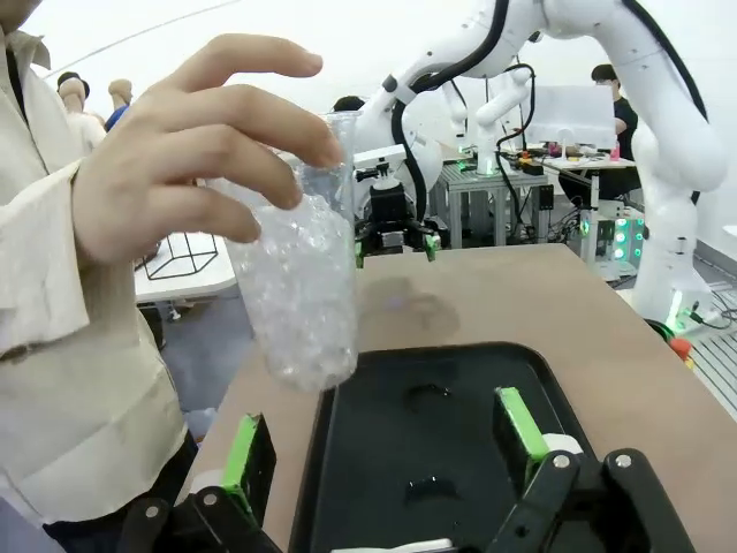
please estimate depth for pixel (387, 38)
In inches, please.
Answer:
131.4 inches.
From where this photo was taken, how far away is pixel (652, 139), in inches?
Answer:
23.6 inches.
Looking at this photo, what's the depth of pixel (544, 336), in inches?
Answer:
21.3 inches.
Which is farther away in this picture, pixel (463, 50) or pixel (556, 202)?
Answer:
Pixel (556, 202).
How far is pixel (652, 139) from pixel (544, 336), in inches?
Answer:
17.1 inches.
Work out how much farther pixel (477, 206) lies from the camera than pixel (263, 449) does. In inches, please.
Answer:
102.7 inches.
Estimate the distance that separates pixel (263, 449) and pixel (463, 50). In inches, please.
Answer:
25.4 inches.
